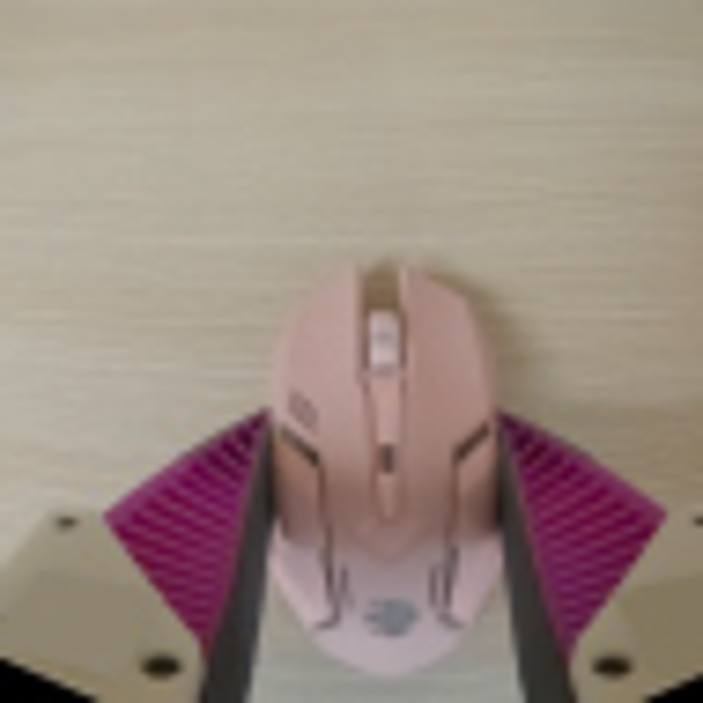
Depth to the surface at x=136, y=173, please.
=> around 24.1 cm
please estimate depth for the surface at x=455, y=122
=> around 24.6 cm
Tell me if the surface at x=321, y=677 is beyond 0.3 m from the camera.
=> nope
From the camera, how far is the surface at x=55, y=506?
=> around 20.0 cm
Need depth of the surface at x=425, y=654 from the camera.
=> around 15.5 cm
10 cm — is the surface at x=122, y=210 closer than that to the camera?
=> nope
